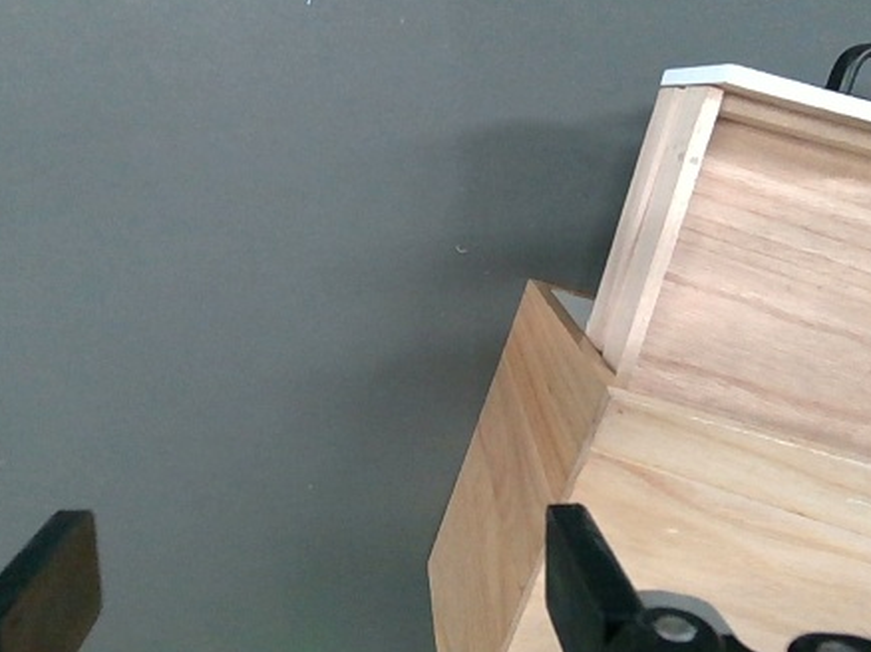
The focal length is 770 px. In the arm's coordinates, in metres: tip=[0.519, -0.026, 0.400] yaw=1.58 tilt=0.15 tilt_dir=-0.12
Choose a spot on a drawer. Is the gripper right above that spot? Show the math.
Drawer: pixel (806, 299)
Spot straight below the gripper: (370, 222)
Error right in the picture ≈ 0.259 m
Error up in the picture ≈ -0.027 m
Picture right, in the arm's axes = (cos(yaw), sin(yaw)) = (cos(1.58), sin(1.58)) = (-0.009, 1.000)
Picture up, in the arm's axes = (-sin(yaw), cos(yaw)) = (-1.000, -0.009)
Move = error right * picture right + error up * picture up = 0.259 * (-0.009, 1.000) + (-0.027) * (-1.000, -0.009) = (0.025, 0.259) m
Goal = tip + move = (0.519, -0.026) + (0.025, 0.259) = (0.544, 0.233) m
Distance to move = sqrt(0.025^2 + 0.259^2) = 0.260 m
Lined up (within 0.02 m)? 0.260 >= 0.02, so no
